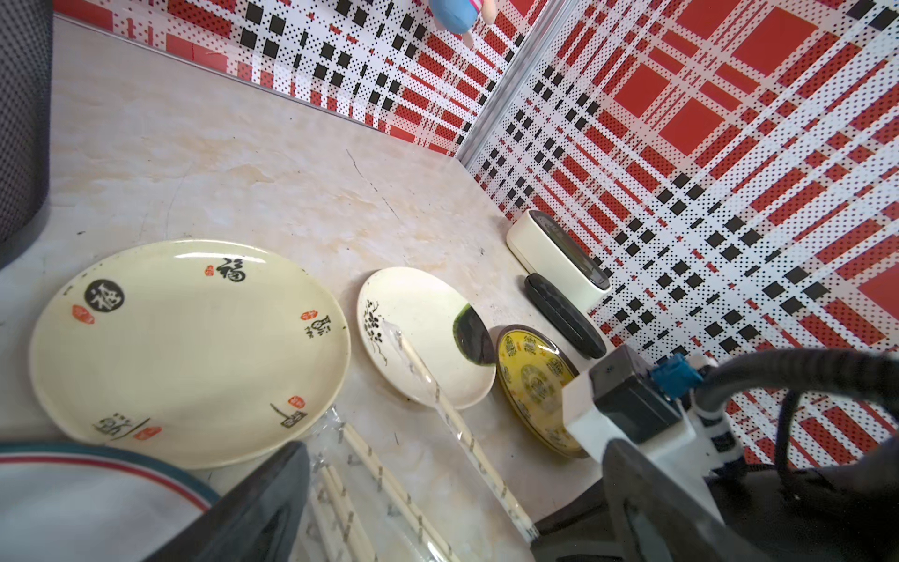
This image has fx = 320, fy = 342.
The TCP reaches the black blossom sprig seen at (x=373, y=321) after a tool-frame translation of 0.072 m left, 0.072 m down and 0.173 m forward.
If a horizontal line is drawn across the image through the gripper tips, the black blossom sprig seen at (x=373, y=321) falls above it.
